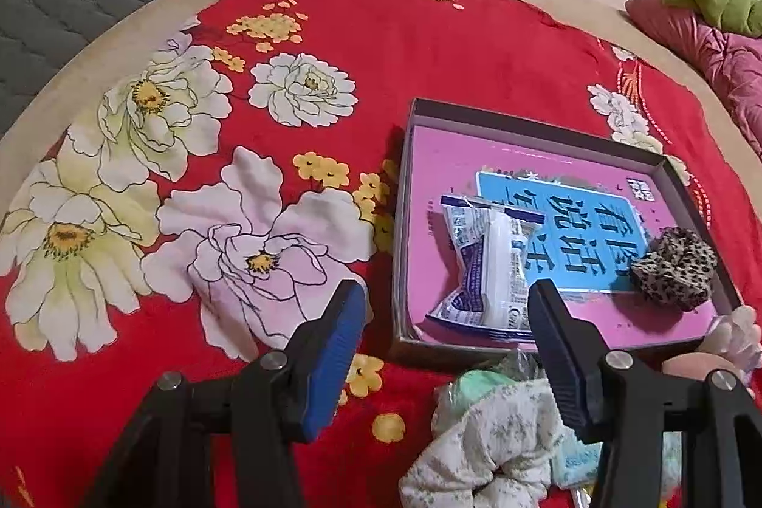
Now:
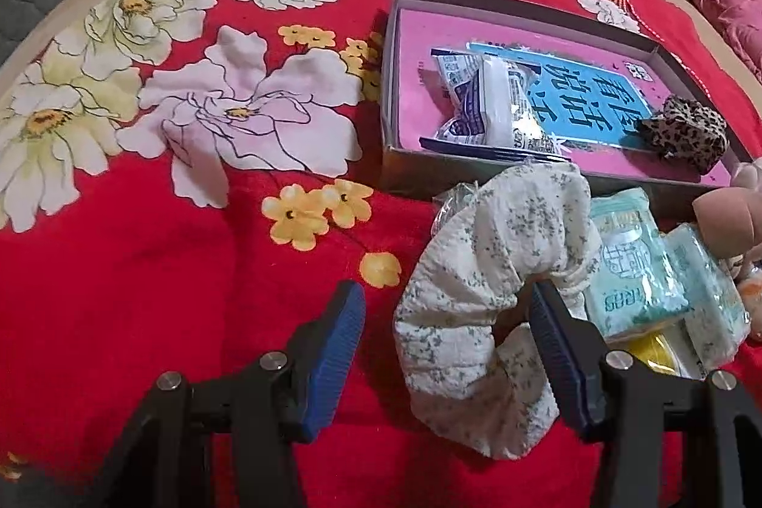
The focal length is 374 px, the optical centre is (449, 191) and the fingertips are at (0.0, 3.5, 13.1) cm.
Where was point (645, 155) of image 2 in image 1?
[633, 297]
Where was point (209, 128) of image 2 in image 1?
[236, 293]
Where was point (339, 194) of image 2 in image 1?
[355, 369]
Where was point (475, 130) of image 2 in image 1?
[475, 308]
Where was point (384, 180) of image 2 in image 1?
[393, 353]
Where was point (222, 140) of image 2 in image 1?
[249, 311]
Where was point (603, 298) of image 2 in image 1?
[565, 458]
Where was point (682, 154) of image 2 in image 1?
[667, 301]
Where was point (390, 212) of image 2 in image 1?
[398, 383]
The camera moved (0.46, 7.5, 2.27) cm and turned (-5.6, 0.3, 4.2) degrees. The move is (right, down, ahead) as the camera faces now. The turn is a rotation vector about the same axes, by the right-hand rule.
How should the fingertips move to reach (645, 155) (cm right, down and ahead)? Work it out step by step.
In image 1: (633, 297)
Lens distortion: too large to triangulate
Depth by eye ≈ 25.1 cm
Right of the camera ≈ 14.7 cm
Down from the camera ≈ -2.7 cm
From the fingertips = (right, down, depth) - fingertips = (14.7, -2.7, 25.1) - (0.0, 3.5, 13.1) = (14.7, -6.2, 12.0) cm
Between the fingers? no
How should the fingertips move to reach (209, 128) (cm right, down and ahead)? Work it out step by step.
In image 1: (236, 293)
Lens distortion: too large to triangulate
Depth by eye ≈ 15.0 cm
Right of the camera ≈ -11.4 cm
Down from the camera ≈ -3.0 cm
From the fingertips = (right, down, depth) - fingertips = (-11.4, -3.0, 15.0) - (0.0, 3.5, 13.1) = (-11.4, -6.5, 1.9) cm
Between the fingers? no
